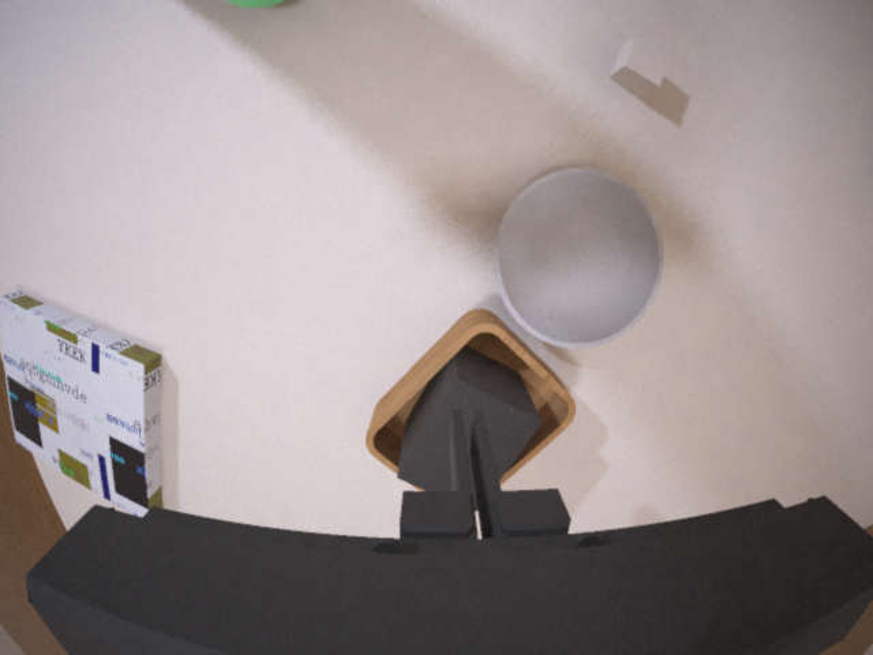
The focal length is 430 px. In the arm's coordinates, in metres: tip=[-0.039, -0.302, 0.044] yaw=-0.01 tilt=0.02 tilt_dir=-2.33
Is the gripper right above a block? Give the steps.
Block: at (465, 392)
Where the gripper would land: (455, 343)
Gap right in the image ≈ 0.004 m
Gap up in the image ≈ -0.013 m
Image right, in the arm's axes = (cos(yaw), sin(yaw)) = (cos(-0.01), sin(-0.01)) = (1.000, -0.010)
Image up, in the arm's axes = (-sin(yaw), cos(yaw)) = (0.010, 1.000)
Move = gap right · image right + gap up · image up = 0.004 · (1.000, -0.010) + (-0.013) · (0.010, 1.000) = (0.004, -0.013) m
Target = tip + move = (-0.039, -0.302) + (0.004, -0.013) = (-0.035, -0.315) m
Distance to move = √(0.004² + (-0.013)²) = 0.014 m
Lined up (within 0.02 m)? 0.014 < 0.02, so yes
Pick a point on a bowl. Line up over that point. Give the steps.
Bowl: at (579, 258)
Where the gripper would land: (455, 343)
Gap right in the image ≈ 0.071 m
Gap up in the image ≈ 0.042 m
Image right, in the arm's axes = (cos(yaw), sin(yaw)) = (cos(-0.01), sin(-0.01)) = (1.000, -0.010)
Image up, in the arm's axes = (-sin(yaw), cos(yaw)) = (0.010, 1.000)
Move = gap right · image right + gap up · image up = 0.071 · (1.000, -0.010) + 0.042 · (0.010, 1.000) = (0.071, 0.041) m
Target = tip + move = (-0.039, -0.302) + (0.071, 0.041) = (0.032, -0.261) m
Distance to move = √(0.071² + 0.041²) = 0.082 m
Lined up before moving (within 0.02 m)? 0.082 ≥ 0.02, so no
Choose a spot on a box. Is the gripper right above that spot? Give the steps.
Box: at (83, 401)
Where the gripper would land: (455, 343)
Gap right in the image ≈ -0.274 m
Gap up in the image ≈ -0.060 m
Image right, in the arm's axes = (cos(yaw), sin(yaw)) = (cos(-0.01), sin(-0.01)) = (1.000, -0.010)
Image up, in the arm's axes = (-sin(yaw), cos(yaw)) = (0.010, 1.000)
Move = gap right · image right + gap up · image up = -0.274 · (1.000, -0.010) + (-0.060) · (0.010, 1.000) = (-0.275, -0.057) m
Target = tip + move = (-0.039, -0.302) + (-0.275, -0.057) = (-0.314, -0.359) m
Distance to move = √((-0.275)² + (-0.057)²) = 0.281 m
Lined up (within 0.02 m)? 0.281 ≥ 0.02, so no
